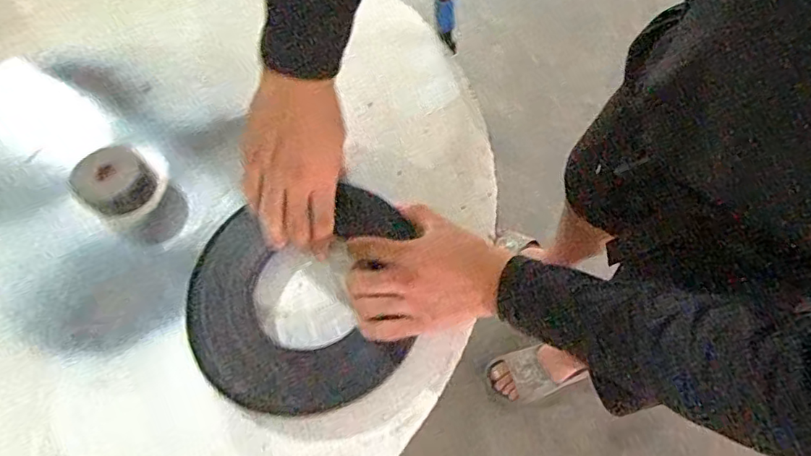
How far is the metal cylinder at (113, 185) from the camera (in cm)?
57.8
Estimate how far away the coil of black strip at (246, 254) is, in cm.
53.1
